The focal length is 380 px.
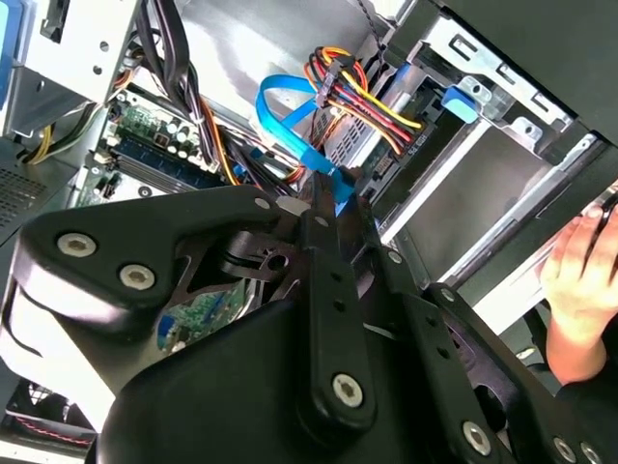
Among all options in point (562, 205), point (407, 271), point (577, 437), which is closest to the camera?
point (577, 437)

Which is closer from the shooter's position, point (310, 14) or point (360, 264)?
point (360, 264)

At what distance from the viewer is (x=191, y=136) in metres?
0.315

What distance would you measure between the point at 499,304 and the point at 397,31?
427mm

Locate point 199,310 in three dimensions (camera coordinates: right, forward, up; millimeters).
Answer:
(-123, 433, -93)

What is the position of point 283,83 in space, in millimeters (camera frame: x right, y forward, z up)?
(-13, 199, 76)

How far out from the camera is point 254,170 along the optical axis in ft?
0.922

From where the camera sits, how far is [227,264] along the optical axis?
11.1cm

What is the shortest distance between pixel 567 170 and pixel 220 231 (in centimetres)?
17.2

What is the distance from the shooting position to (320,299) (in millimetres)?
84

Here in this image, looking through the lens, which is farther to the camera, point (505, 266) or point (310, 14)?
point (310, 14)

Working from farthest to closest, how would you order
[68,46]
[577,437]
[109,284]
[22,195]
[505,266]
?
[22,195]
[505,266]
[68,46]
[577,437]
[109,284]

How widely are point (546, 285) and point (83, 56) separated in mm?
477

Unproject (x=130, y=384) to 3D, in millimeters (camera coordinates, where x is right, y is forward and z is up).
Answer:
(-28, 61, -25)

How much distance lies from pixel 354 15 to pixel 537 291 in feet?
1.267

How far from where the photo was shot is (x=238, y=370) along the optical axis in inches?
2.69

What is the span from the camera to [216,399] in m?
0.062

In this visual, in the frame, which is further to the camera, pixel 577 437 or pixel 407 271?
pixel 407 271

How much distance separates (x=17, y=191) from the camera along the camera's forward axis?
285 millimetres

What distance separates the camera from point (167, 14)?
6.91 inches

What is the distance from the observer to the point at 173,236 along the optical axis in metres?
0.084

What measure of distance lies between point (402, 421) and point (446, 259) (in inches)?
7.87

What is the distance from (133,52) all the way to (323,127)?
0.460 ft
